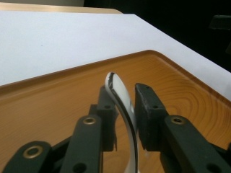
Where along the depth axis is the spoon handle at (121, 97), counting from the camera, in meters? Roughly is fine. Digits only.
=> 0.08
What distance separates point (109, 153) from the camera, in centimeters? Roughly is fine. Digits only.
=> 17
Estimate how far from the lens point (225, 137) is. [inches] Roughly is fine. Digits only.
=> 10
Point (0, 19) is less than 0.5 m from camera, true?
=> Yes
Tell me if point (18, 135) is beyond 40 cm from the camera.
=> No
